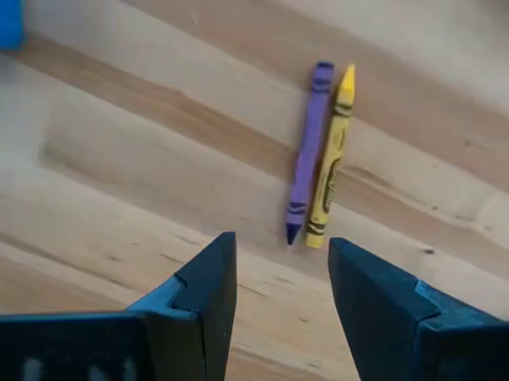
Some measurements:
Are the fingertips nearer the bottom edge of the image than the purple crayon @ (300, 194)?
Yes.

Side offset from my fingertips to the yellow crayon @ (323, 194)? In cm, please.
For the yellow crayon @ (323, 194): 2.2 cm right.

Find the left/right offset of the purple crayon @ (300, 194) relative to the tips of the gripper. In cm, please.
1.1 cm right or so.

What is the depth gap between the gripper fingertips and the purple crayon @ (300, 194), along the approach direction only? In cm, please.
6.8 cm along the approach axis.

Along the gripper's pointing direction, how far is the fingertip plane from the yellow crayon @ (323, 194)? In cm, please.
Approx. 6.7 cm.

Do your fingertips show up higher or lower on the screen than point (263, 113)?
In the picture, the fingertips appear lower than point (263, 113).

